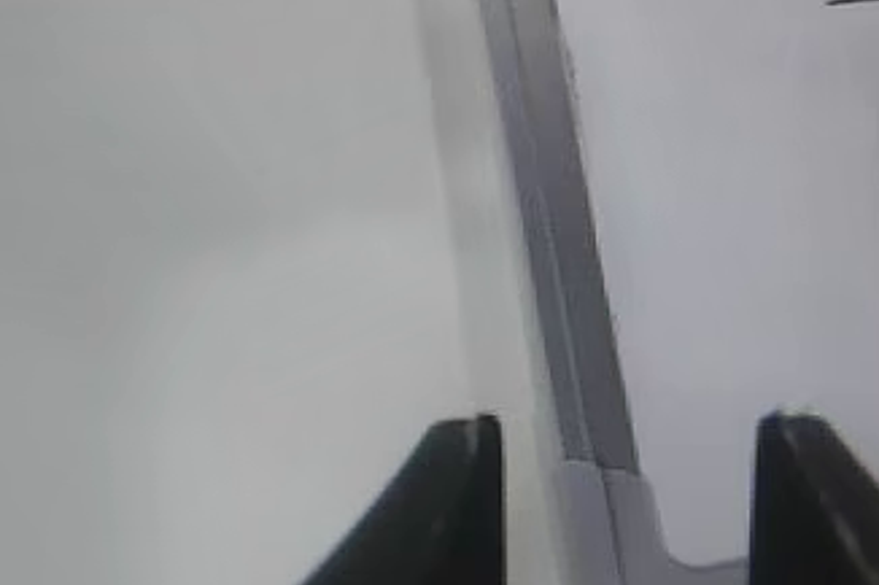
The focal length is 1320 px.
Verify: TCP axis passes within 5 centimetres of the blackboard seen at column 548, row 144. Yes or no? Yes
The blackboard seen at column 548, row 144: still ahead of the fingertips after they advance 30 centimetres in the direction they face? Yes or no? No
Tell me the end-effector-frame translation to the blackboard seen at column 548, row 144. 1.7 centimetres left, 3.5 centimetres down and 20.1 centimetres forward
